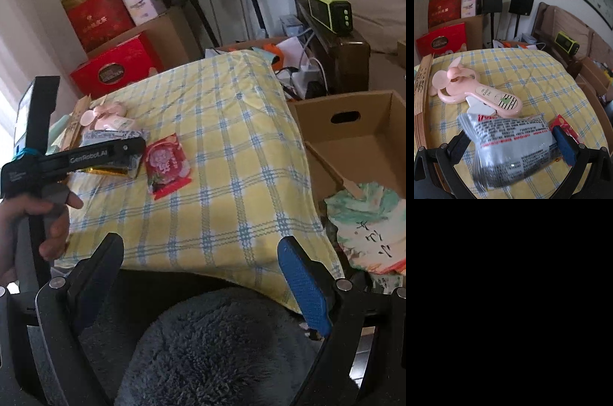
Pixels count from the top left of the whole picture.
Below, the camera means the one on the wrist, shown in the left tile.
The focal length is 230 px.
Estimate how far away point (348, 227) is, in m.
0.268
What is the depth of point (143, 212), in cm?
21.6
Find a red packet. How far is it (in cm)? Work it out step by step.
Position in the image: (167, 165)
Edges: (147, 174), (185, 157)
Span in the image = sqrt((185 - 147)^2 + (174 - 157)^2) = 42 px
Physical span ≈ 4.5 cm
Distance = focal length * physical span / span in the image = 230 * 4.5 / 42 = 24.6 cm
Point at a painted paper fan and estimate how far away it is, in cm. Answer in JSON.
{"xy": [379, 225], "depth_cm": 25.6}
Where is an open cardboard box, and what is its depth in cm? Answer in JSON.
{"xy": [375, 113], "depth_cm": 35.7}
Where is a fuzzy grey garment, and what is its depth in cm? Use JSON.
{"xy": [225, 348], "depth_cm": 11.5}
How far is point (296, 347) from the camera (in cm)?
11.6
